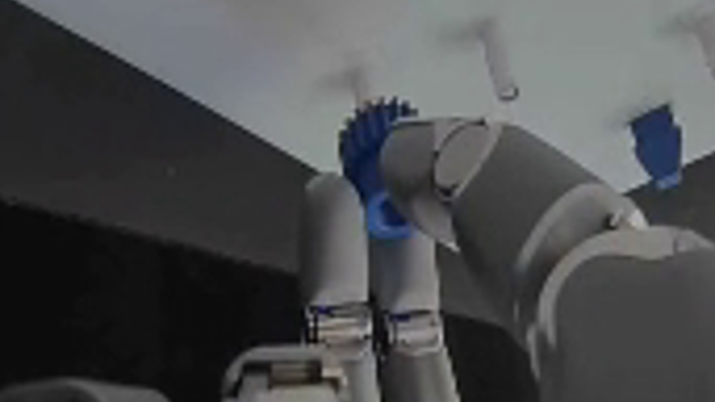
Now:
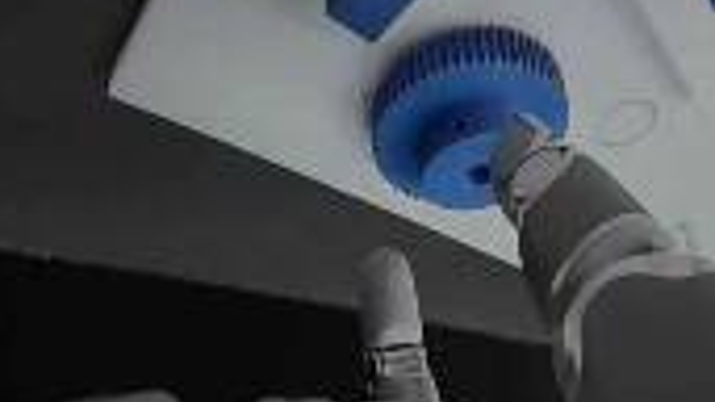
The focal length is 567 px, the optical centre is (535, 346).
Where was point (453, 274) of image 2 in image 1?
[60, 106]
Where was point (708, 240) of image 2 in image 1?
[532, 82]
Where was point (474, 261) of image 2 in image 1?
[84, 76]
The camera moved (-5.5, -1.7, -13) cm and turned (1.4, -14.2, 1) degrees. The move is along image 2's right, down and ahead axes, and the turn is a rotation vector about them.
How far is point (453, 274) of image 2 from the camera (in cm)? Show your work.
Match in image 1: (60, 106)
Lens distortion: too large to triangulate
Estimated depth ≈ 27.2 cm
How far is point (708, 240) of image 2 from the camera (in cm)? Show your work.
Match in image 1: (532, 82)
Lens distortion: too large to triangulate
Estimated depth ≈ 30.2 cm
